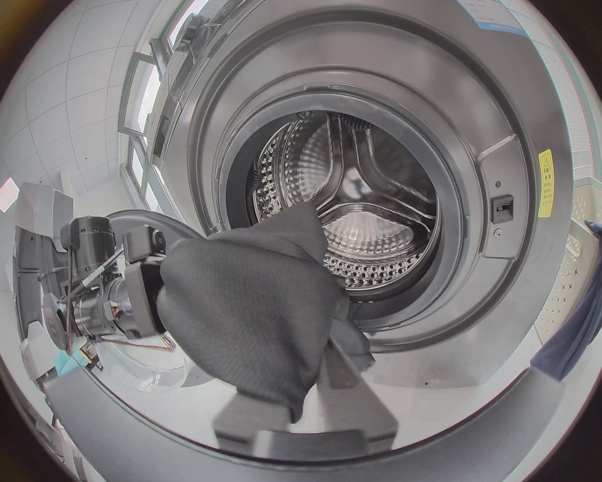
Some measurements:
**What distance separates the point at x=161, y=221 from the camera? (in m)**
0.237 m

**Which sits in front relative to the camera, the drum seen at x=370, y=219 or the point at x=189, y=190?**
The point at x=189, y=190

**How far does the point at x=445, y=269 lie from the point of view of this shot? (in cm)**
12.4 cm

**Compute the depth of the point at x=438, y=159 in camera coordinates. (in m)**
0.088 m

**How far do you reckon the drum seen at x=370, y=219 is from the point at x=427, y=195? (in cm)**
16.6 cm

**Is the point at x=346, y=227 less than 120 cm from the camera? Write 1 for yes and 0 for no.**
1

